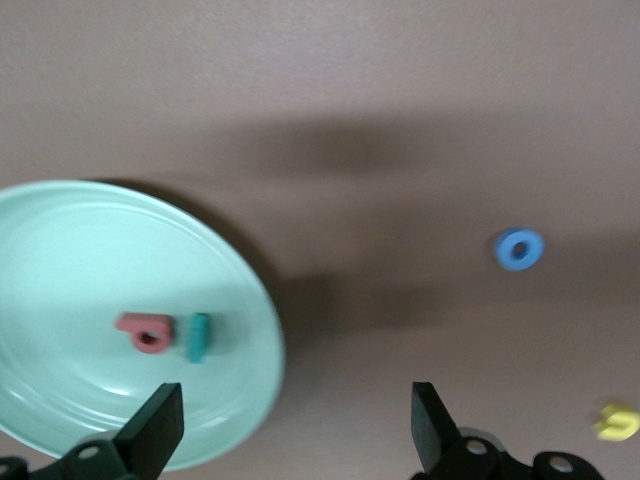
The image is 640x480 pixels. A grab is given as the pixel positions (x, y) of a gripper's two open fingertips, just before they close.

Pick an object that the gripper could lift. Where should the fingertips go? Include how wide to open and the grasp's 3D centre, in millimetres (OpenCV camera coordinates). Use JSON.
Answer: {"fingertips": [[489, 275], [545, 216]], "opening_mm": 46, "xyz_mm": [113, 2, 225]}

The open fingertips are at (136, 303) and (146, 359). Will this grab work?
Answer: Yes

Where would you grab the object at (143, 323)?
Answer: [[145, 366], [148, 295]]

